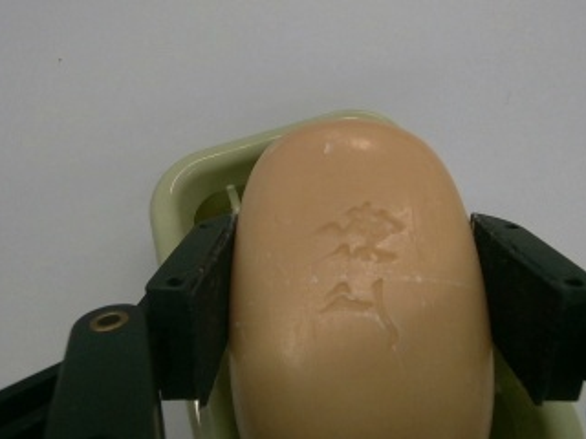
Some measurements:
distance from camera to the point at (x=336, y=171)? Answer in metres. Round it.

0.09

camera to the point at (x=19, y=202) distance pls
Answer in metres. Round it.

0.16

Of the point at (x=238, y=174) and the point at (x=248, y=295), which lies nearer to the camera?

point at (x=248, y=295)

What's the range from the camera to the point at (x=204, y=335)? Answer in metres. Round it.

0.07

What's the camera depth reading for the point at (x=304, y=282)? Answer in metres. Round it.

0.08

